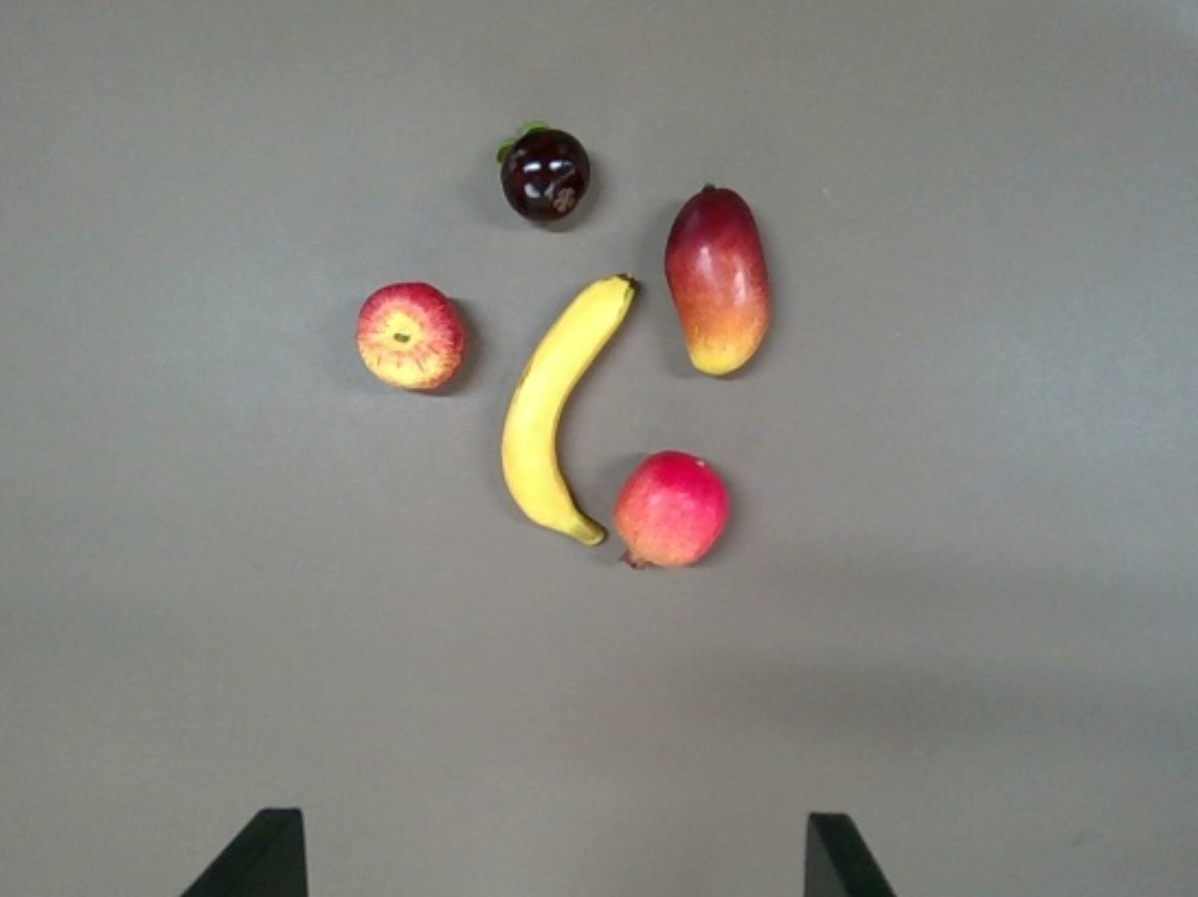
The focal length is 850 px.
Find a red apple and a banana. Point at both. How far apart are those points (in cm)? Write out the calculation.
Red apple: at (409, 323), depth ≈ 56.1 cm
Banana: at (593, 316), depth ≈ 58.2 cm
Gap in the image plane ≈ 12.2 cm
Depth gap = 58.2 - 56.1 = 2.1 cm
Total distance = sqrt(gap in the image plane^2 + depth gap^2) = sqrt(12.2^2 + 2.1^2) = 12.4 cm
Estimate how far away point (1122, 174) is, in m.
0.59
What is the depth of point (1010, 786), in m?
0.65
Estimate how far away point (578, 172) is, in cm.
56.6
